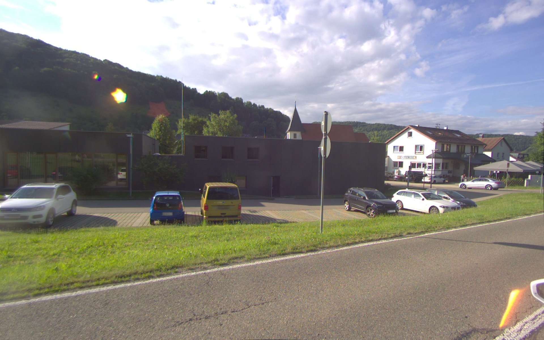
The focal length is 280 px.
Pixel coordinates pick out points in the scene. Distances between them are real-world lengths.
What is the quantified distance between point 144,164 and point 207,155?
18.7 ft

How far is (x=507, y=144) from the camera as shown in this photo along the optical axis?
2616 inches

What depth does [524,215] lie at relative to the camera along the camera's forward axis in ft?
33.5

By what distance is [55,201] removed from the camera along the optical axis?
42.7 feet

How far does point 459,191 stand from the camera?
3027 cm

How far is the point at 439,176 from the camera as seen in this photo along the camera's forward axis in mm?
47286

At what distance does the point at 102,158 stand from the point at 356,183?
29152 mm

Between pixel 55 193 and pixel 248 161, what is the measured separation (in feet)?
54.3

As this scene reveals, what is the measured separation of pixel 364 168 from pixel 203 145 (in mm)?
18128

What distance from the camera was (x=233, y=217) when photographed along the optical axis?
13409 mm

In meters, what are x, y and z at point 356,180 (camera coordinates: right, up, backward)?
(9.25, -0.97, -31.41)

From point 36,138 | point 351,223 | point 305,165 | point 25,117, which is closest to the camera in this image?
point 351,223

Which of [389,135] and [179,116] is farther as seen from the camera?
[179,116]

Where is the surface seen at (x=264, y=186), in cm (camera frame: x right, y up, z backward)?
(-95, -136, -2827)

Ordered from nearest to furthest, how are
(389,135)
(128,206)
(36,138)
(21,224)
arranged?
1. (21,224)
2. (128,206)
3. (36,138)
4. (389,135)

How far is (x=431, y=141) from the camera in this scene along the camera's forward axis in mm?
50115

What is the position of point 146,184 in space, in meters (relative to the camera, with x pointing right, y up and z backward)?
(-10.57, -0.95, -23.06)

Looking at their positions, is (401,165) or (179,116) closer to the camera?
(401,165)

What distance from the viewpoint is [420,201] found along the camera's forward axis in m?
19.1

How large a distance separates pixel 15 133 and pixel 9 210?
1511cm

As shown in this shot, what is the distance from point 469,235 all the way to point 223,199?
31.8 ft

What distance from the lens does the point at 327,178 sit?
30.3 metres

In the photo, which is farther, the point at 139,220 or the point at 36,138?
the point at 36,138
